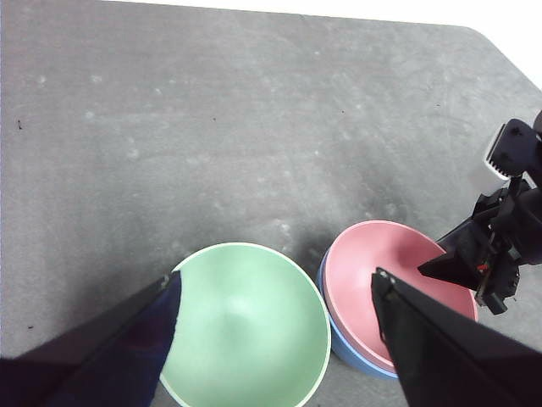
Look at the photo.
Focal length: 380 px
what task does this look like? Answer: Stacking or unstacking bowls
Is it pixel [340, 73] or pixel [205, 209] that's closer to the camera? Answer: pixel [205, 209]
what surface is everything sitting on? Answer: A plain grey tabletop with a few small marks on it.
Depth reading at the red bowl @ [360, 263]? Measure in centimetres. No need to be exact. Don't use digits. Answer: forty-three centimetres
What depth does the camera see the green bowl @ [246, 326] at? Measure in centimetres. No need to be exact. Don't use digits. Answer: thirty-eight centimetres
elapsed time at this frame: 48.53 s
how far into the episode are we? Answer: 48.53 s
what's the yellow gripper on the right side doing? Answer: The gripper on the right is black, not yellow, and it's at the rim of the pink bowl.
